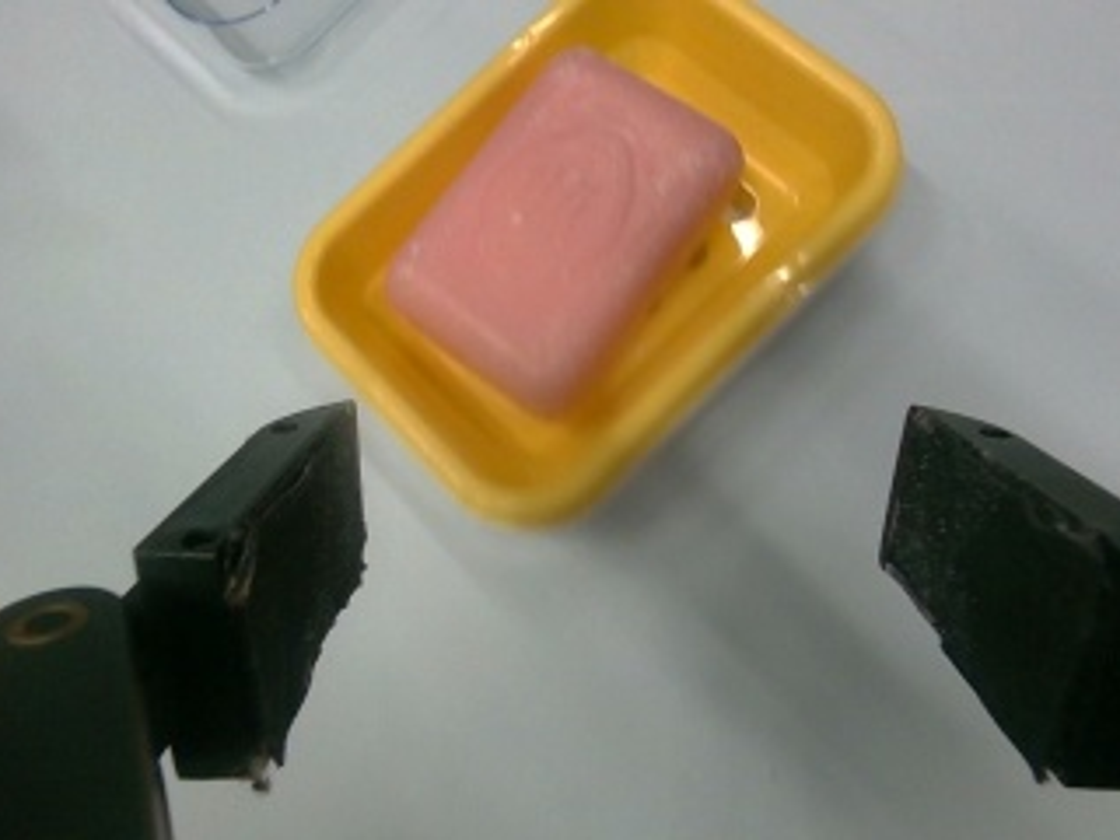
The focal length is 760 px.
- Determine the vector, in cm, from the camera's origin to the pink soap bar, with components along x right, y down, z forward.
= (0.8, -4.9, 17.0)
